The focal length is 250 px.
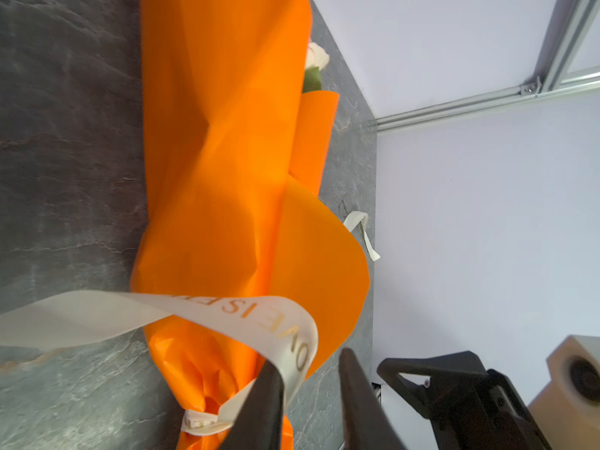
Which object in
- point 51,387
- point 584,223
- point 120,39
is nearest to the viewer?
point 51,387

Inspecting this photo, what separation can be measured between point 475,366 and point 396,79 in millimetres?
609

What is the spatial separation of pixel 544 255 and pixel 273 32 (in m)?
0.73

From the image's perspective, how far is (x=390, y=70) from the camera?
580 mm

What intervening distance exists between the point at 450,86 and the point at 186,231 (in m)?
0.73

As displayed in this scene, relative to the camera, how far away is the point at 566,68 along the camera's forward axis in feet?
1.64

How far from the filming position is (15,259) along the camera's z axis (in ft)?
0.43

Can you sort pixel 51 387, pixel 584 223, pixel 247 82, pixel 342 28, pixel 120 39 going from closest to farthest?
pixel 247 82 → pixel 51 387 → pixel 120 39 → pixel 342 28 → pixel 584 223

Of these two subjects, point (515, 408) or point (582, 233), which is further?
point (582, 233)

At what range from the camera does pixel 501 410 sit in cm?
17.5

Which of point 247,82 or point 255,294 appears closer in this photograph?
point 247,82

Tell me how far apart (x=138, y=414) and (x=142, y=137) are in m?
0.18

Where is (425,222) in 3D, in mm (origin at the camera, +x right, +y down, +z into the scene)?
(350, -8, 697)

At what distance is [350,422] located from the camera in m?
0.07

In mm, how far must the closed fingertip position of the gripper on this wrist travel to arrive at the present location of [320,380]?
364

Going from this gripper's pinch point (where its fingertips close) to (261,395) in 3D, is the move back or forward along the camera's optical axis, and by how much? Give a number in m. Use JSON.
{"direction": "back", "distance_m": 0.023}

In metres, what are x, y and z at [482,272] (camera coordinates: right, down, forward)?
(0.452, 0.109, 0.617)

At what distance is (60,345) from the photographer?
0.472 ft

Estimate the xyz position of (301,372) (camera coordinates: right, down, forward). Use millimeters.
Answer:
(1, 49, 91)

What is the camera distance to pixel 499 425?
16.9cm

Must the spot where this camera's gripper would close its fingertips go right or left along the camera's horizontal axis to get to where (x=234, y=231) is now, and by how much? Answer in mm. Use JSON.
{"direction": "left", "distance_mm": 36}

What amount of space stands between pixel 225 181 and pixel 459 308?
703 millimetres

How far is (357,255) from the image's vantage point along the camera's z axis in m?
0.13

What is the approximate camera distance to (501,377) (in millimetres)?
193

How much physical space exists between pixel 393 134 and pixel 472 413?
0.72m

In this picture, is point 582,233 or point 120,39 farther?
point 582,233

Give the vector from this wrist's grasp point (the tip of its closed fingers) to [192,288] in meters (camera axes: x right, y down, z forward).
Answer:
(-0.060, -0.017, 0.046)
